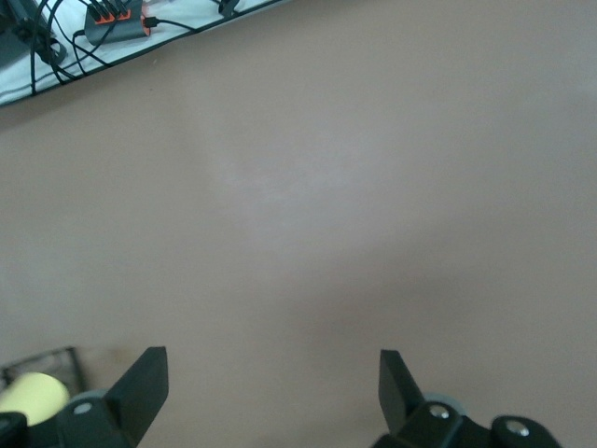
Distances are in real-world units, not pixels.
dist pixel [343, 61] to pixel [295, 356]	47 cm.
pixel [466, 393] / pixel [464, 314] distance	12 cm.
camera range to pixel [335, 185]	56 cm.
depth at pixel [343, 61]	55 cm.
dist pixel [334, 301] to pixel [49, 232]	49 cm.
